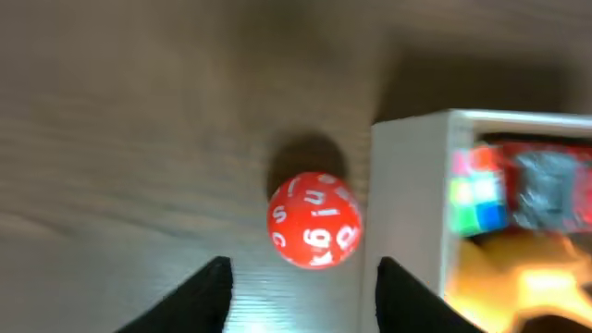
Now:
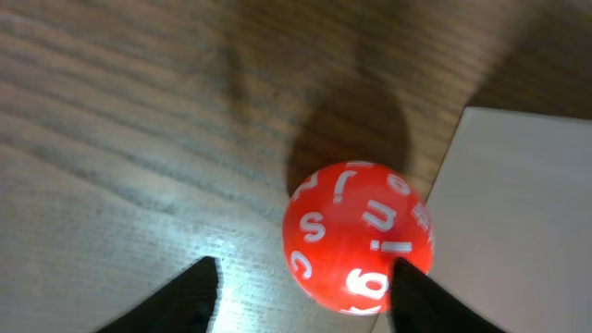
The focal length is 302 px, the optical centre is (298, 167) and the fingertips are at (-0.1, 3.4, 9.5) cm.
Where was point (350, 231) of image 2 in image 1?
[299, 209]
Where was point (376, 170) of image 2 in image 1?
[312, 174]
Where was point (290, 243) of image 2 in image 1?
[270, 229]
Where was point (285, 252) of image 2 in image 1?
[270, 236]
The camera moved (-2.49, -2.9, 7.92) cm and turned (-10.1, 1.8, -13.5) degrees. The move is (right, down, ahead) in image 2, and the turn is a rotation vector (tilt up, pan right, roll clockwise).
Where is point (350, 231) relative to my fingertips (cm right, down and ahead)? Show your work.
Same point in image 1: (299, 209)
Lens distortion: small
With the camera's turn undone = (299, 209) rotated by (10.1, -1.8, 13.5) degrees = (286, 154)
Parallax in y = 154 − 231 = -77 px
Pixels from centre = 154 − 167 = -13 px
Depth = (focal length × move down − pixels from centre × move ahead) / parallax = (302 × (-2.9) − (-13) × 7.92) / (-77) = (-875.8 − (-102.96)) / (-77) = -772.84 / (-77) = 10.0 cm
Right of the camera = (x − centre x) × depth / focal length = (350 − 298) × 10.0 / 302 = 1.7 cm
Down from the camera = (y − centre y) × depth / focal length = (231 − 167) × 10.0 / 302 = 2.1 cm
Offset = (right, down, depth) − fingertips = (1.7, 2.1, 10.0) − (-0.1, 3.4, 9.5) = (1.8, -1.3, 0.5) cm
If I closed now, would that point be between the fingertips? maybe
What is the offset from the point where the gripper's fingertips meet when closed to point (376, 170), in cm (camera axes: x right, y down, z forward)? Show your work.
Same point in image 1: (312, 174)
Lens distortion: small
With the camera's turn undone = (312, 174) rotated by (10.1, -1.8, 13.5) degrees = (307, 123)
Parallax in x = 307 − 376 = -69 px
Pixels from centre = 307 − 298 = 9 px
Depth = (focal length × move right − pixels from centre × move ahead) / parallax = (302 × (-2.49) − 9 × 7.92) / (-69) = (-751.98 − 71.28) / (-69) = -823.26 / (-69) = 11.9 cm
Right of the camera = (x − centre x) × depth / focal length = (376 − 298) × 11.9 / 302 = 3.1 cm
Down from the camera = (y − centre y) × depth / focal length = (170 − 167) × 11.9 / 302 = 0.1 cm
Offset = (right, down, depth) − fingertips = (3.1, 0.1, 11.9) − (-0.1, 3.4, 9.5) = (3.2, -3.3, 2.4) cm
If I closed now, would that point be between the fingertips? no
